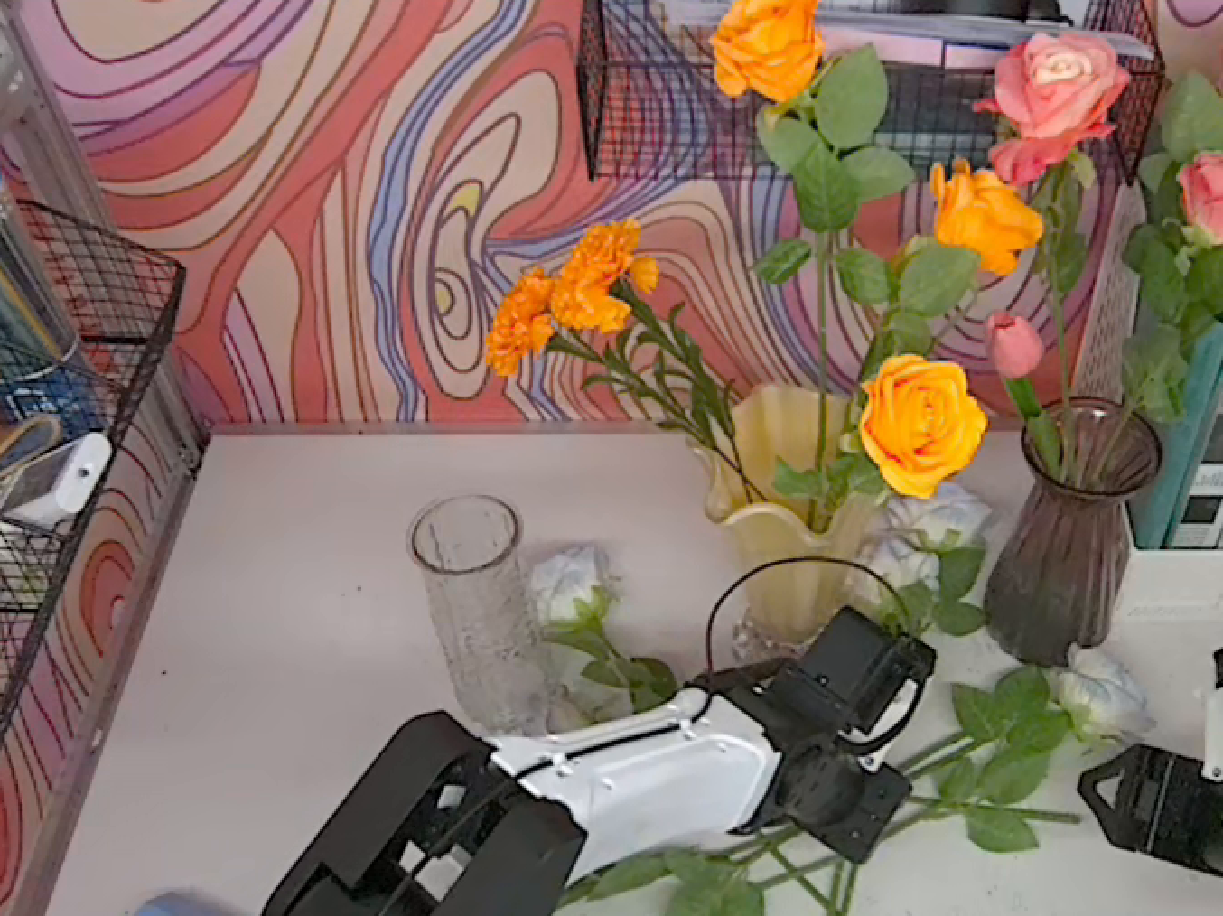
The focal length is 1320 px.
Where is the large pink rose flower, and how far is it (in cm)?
(1054, 96), 75.9 cm
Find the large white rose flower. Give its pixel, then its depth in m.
(999, 729), 1.003 m
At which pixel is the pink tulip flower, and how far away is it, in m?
(1017, 347), 0.852 m
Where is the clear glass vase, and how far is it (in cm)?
(474, 570), 88.3 cm
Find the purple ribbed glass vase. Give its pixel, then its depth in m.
(1063, 568), 0.973 m
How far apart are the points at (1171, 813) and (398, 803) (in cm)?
49.2
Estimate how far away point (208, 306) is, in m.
1.160
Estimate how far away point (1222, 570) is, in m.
1.044
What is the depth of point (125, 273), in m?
0.870
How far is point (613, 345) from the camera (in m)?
0.871
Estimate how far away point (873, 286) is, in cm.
83.7
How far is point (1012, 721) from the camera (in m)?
1.003
